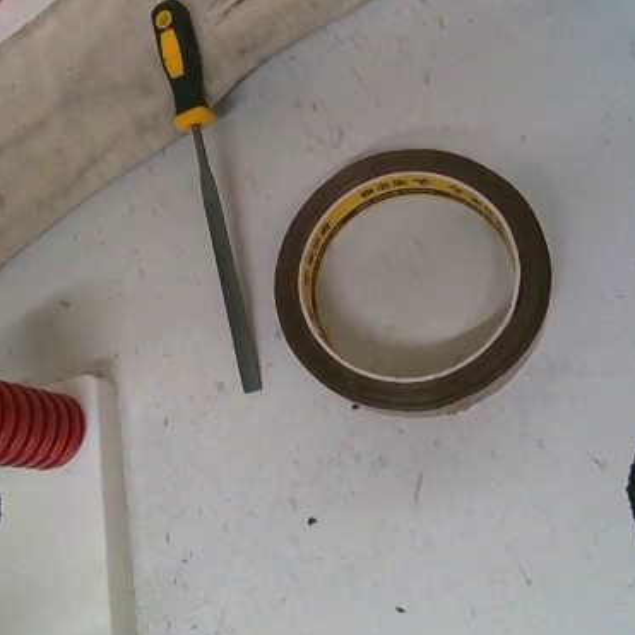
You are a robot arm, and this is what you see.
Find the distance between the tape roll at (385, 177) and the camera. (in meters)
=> 0.26 m
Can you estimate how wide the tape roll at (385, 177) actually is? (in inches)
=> 4 in
